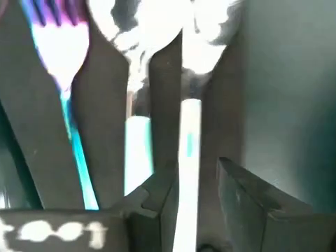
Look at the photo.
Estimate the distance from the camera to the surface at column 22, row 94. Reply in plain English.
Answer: The picture puts the surface at column 22, row 94 at a depth of 0.121 metres.
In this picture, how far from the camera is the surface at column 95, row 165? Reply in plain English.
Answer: The surface at column 95, row 165 sits 0.134 metres from the camera.
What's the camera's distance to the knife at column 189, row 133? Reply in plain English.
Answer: In camera coordinates, the knife at column 189, row 133 has a depth of 0.113 metres.
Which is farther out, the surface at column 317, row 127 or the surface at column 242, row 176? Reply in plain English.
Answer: Seen from the camera, of the surface at column 317, row 127 and the surface at column 242, row 176 the further one is the surface at column 317, row 127.
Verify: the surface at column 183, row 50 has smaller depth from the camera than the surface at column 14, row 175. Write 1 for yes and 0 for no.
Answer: 1
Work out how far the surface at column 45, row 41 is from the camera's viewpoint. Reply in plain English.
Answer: The z-distance from the camera to the surface at column 45, row 41 is 0.109 metres.
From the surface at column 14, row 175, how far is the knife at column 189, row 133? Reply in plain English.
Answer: Measured in 3D, the distance from the surface at column 14, row 175 to the knife at column 189, row 133 is 0.104 metres.
